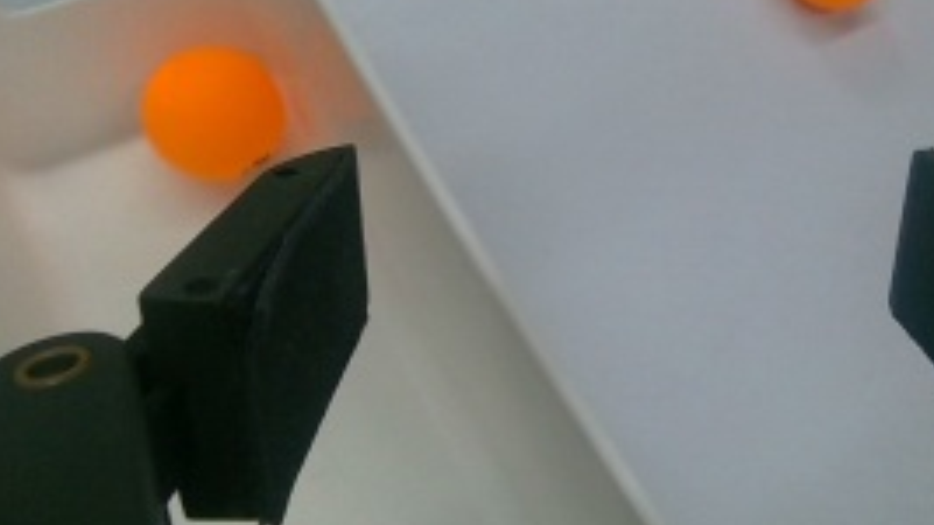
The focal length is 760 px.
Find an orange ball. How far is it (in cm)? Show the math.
Location: (211, 103)
Endpoints: (185, 50), (239, 175)
Apparent span = √((239 - 185)² + (175 - 50)²) = 136 px
Actual span ≈ 4.0 cm
Depth = focal length × actual span / apparent span = 760 × 4.0 / 136 = 22.4 cm
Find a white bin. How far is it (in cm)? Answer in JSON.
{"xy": [15, 211], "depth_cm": 22.6}
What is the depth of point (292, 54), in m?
0.230
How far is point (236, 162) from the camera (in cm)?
22.9
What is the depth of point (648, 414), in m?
0.230
